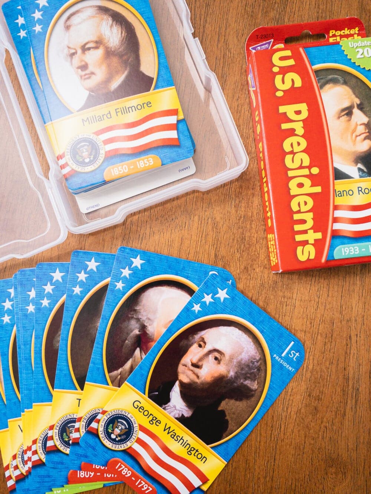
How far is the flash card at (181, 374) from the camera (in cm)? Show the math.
Edges: (263, 311), (127, 484)
Real size ≈ 13.1 cm
Apparent size = sqrt((263 - 127)^2 + (484 - 311)^2) = 220 px
Focal length ≈ 460 px
Distance from the camera = focal length * real size / apparent size = 460 * 13.1 / 220 = 27.4 cm
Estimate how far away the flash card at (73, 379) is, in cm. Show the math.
Edges: (105, 253), (53, 486)
Real size ≈ 14.9 cm
Apparent size = sqrt((105 - 53)^2 + (486 - 253)^2) = 239 px
Distance from the camera = focal length * real size / apparent size = 460 * 14.9 / 239 = 28.7 cm
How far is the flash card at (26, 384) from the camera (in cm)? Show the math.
Edges: (26, 269), (26, 474)
Real size ≈ 13.2 cm
Apparent size = 474 - 269 = 205 px
Distance from the camera = focal length * real size / apparent size = 460 * 13.2 / 205 = 29.6 cm
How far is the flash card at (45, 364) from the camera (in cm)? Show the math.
Edges: (52, 262), (44, 493)
Real size ≈ 14.8 cm
Apparent size = sqrt((52 - 44)^2 + (493 - 262)^2) = 231 px
Distance from the camera = focal length * real size / apparent size = 460 * 14.8 / 231 = 29.5 cm
